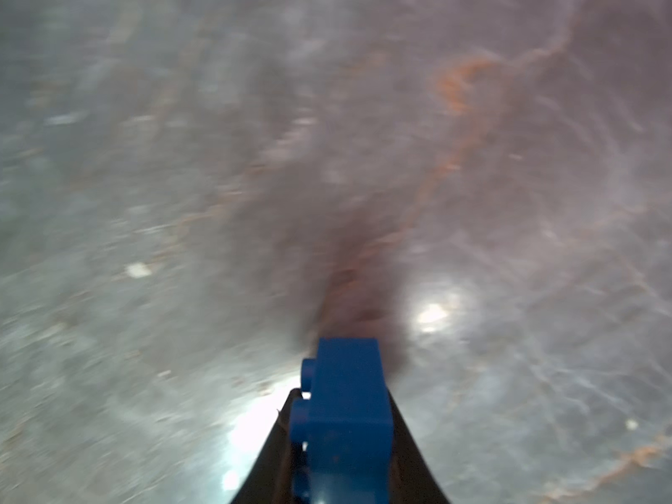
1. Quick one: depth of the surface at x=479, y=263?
Roughly 10.0 cm.
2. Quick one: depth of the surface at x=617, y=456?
Roughly 11.3 cm.
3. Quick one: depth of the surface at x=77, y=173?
Roughly 10.0 cm.
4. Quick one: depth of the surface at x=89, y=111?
Roughly 9.6 cm.
